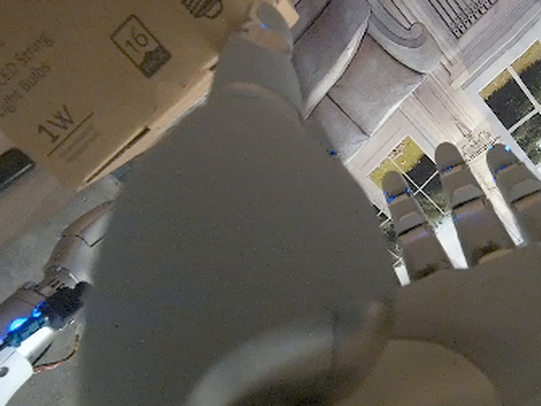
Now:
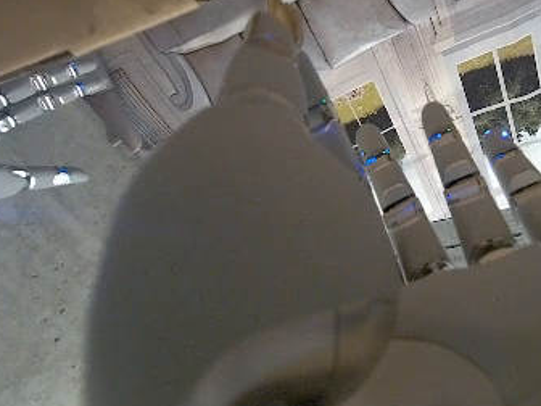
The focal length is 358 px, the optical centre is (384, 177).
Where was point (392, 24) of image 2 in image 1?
[409, 81]
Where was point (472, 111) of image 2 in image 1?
[508, 128]
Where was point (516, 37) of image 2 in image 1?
[524, 47]
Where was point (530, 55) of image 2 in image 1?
out of view
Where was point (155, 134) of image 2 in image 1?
hidden
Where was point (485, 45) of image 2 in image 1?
[498, 66]
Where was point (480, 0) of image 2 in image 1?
[480, 30]
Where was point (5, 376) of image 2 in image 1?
out of view
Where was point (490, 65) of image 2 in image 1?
[509, 80]
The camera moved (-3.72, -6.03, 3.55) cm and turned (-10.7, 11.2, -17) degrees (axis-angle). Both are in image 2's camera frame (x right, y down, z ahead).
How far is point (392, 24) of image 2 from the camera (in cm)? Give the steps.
In image 1: (409, 81)
Lens distortion: small, but non-square pixels can throw off triangulation
Estimated depth ≈ 77.5 cm
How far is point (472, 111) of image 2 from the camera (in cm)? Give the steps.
In image 1: (508, 128)
Lens distortion: small, but non-square pixels can throw off triangulation
Estimated depth ≈ 87.7 cm
